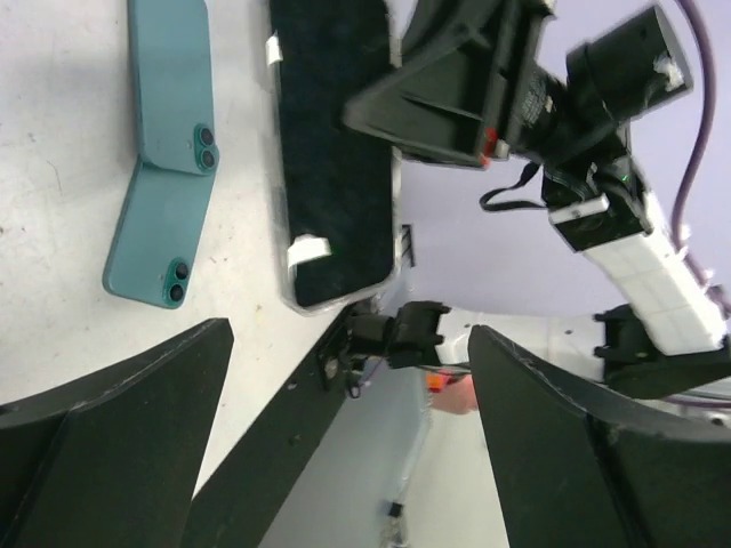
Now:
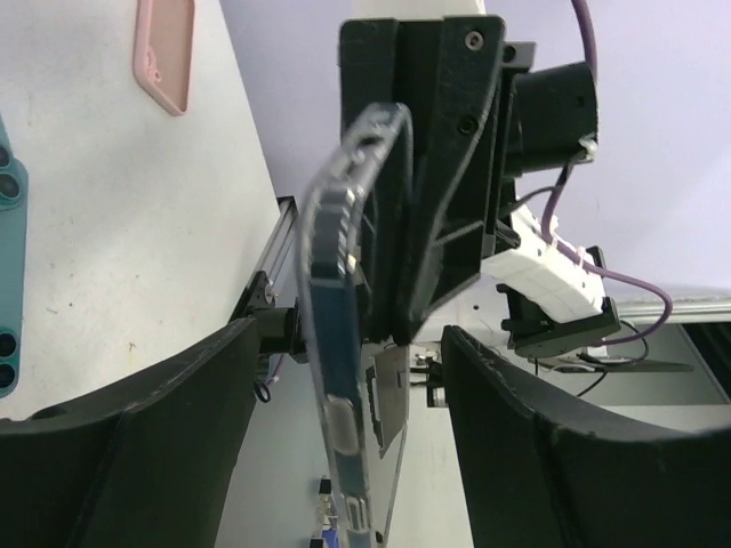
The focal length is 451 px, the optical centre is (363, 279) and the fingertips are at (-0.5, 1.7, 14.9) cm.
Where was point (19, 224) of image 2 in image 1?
[208, 189]
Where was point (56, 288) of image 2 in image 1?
[219, 244]
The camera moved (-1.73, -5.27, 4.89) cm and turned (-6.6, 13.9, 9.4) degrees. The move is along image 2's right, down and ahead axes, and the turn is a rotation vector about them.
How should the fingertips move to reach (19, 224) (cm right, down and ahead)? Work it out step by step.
Same point in image 1: (208, 189)
Lens distortion: small
With the camera's turn undone = (208, 189) rotated by (6.6, -13.9, -9.4) degrees = (45, 159)
Shift in y = 159 - 224 = -65 px
Pixels from centre = 159 - 279 = -120 px
Depth = (focal length * move down - pixels from centre * move ahead) / shift = (451 * (-5.27) - (-120) * 4.89) / (-65) = (-2376.77 - (-586.8)) / (-65) = -1789.97 / (-65) = 27.5 cm
Right of the camera ~ -21.3 cm
Down from the camera ~ -3.4 cm
From the fingertips = (right, down, depth) - fingertips = (-21.3, -3.4, 27.5) - (-0.5, 1.7, 14.9) = (-20.8, -5.1, 12.6) cm
Is that point where the fingertips would close? no
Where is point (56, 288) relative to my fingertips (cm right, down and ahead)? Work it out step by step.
Same point in image 1: (219, 244)
Lens distortion: small
With the camera's turn undone = (219, 244) rotated by (6.6, -13.9, -9.4) degrees = (74, 221)
Shift in y = 221 - 288 = -67 px
Pixels from centre = 221 - 279 = -58 px
Depth = (focal length * move down - pixels from centre * move ahead) / shift = (451 * (-5.27) - (-58) * 4.89) / (-67) = (-2376.77 - (-283.62)) / (-67) = -2093.15 / (-67) = 31.2 cm
Right of the camera ~ -21.5 cm
Down from the camera ~ 0.6 cm
From the fingertips = (right, down, depth) - fingertips = (-21.5, 0.6, 31.2) - (-0.5, 1.7, 14.9) = (-21.0, -1.1, 16.3) cm
Is that point where the fingertips would close? no
